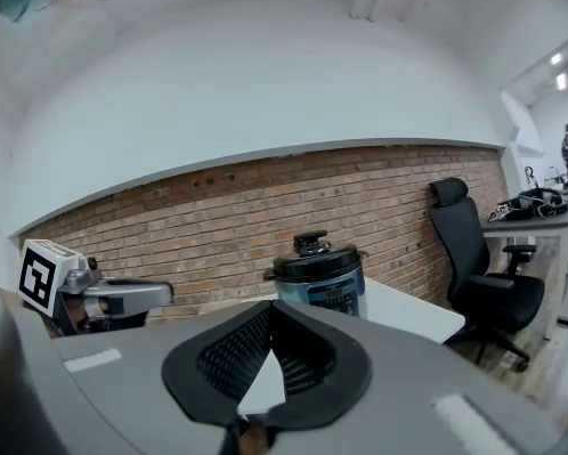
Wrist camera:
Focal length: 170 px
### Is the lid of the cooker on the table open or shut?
Shut

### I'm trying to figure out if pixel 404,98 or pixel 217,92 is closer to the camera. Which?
pixel 217,92

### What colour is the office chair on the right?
The office chair is black.

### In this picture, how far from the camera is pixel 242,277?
0.820 m

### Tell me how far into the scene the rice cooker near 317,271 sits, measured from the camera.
0.372 m

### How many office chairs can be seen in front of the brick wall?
There is one office chair.

